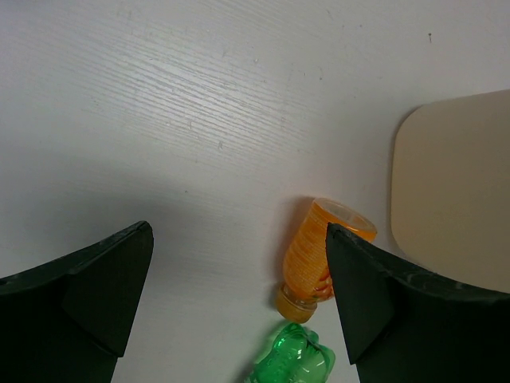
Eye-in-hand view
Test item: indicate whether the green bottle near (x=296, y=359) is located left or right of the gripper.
Right.

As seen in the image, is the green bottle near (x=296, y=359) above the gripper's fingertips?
No.

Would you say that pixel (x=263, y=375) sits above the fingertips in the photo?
No.

